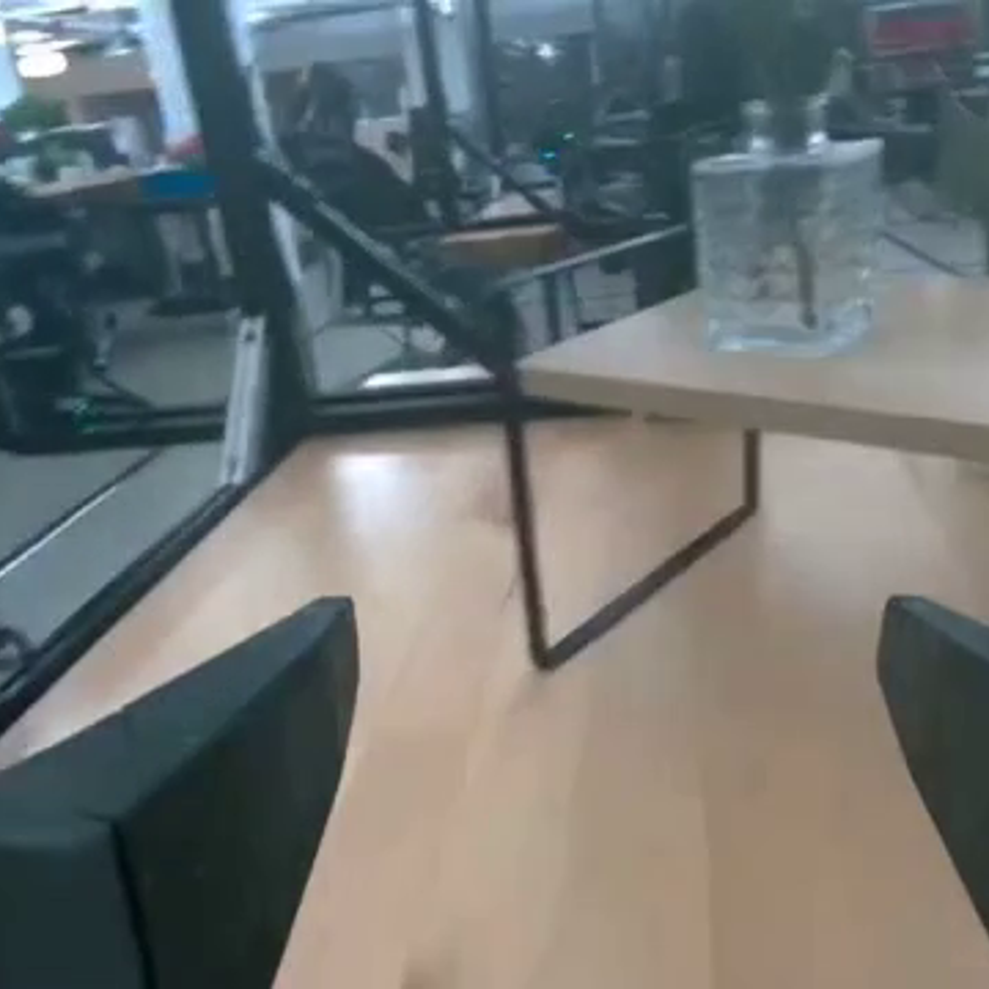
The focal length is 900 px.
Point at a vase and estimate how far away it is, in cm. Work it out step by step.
Position in the image: (789, 201)
Endpoints: (696, 228), (877, 228)
Size in the image = 877 - 696 = 181 px
True size ≈ 6.7 cm
Distance = focal length * true size / size in the image = 900 * 6.7 / 181 = 33.3 cm
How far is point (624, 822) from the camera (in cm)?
32.7
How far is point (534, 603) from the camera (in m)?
0.41
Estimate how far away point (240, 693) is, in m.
0.08
